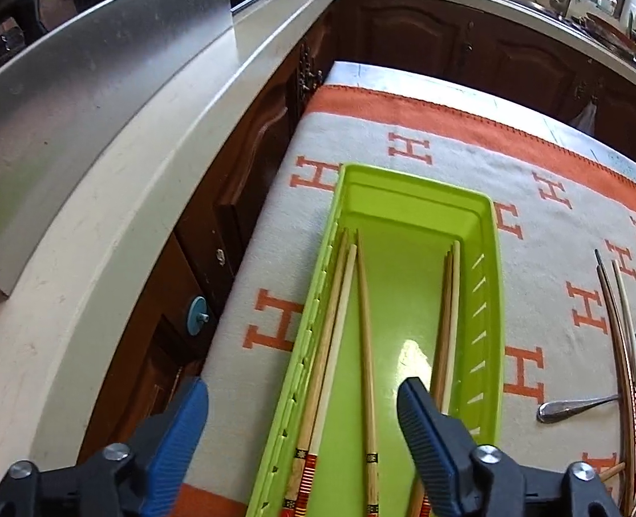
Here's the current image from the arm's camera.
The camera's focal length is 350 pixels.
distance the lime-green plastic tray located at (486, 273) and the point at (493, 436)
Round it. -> Somewhere around 0.11m.
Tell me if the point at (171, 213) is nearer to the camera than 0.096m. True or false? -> False
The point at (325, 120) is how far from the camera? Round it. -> Its depth is about 0.37m.
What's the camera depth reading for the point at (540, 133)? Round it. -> Roughly 0.41m.
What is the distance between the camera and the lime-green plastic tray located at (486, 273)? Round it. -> 0.22m from the camera.
